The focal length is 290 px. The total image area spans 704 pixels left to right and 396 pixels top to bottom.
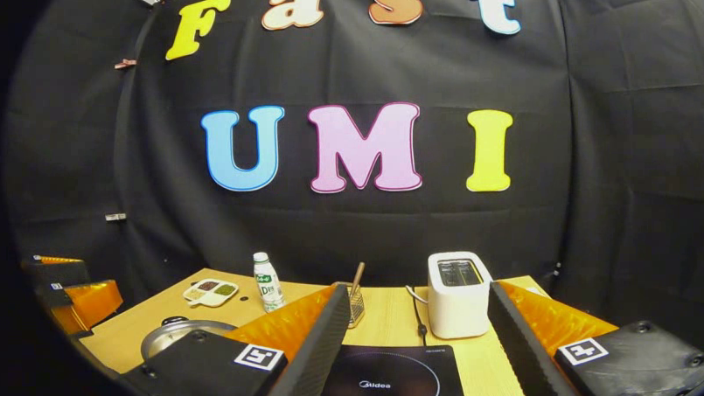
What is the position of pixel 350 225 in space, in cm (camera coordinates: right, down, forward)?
(-0.8, 11.2, 99.5)

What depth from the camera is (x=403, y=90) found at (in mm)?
889

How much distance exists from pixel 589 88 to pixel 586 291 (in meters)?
0.916

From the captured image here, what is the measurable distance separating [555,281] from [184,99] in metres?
1.743

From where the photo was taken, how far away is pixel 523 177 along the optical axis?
34.95 inches

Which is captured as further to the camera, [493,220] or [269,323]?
[493,220]

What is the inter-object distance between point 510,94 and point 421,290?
0.838 metres

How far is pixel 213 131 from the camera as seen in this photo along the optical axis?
93.7cm

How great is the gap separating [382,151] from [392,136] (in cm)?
6.6

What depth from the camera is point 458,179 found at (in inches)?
36.23

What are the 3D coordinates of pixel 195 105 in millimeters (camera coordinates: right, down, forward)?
(-631, -366, 916)

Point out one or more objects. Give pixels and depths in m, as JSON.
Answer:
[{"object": "white toaster", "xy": [457, 295], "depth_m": 0.500}]

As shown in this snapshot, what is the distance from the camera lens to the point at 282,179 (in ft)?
3.223

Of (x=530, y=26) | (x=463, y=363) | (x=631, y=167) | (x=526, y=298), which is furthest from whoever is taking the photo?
(x=530, y=26)

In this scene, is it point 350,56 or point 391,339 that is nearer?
point 391,339

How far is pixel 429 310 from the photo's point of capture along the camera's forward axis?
0.610m

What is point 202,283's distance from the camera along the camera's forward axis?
84.9 centimetres

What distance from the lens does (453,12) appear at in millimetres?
812
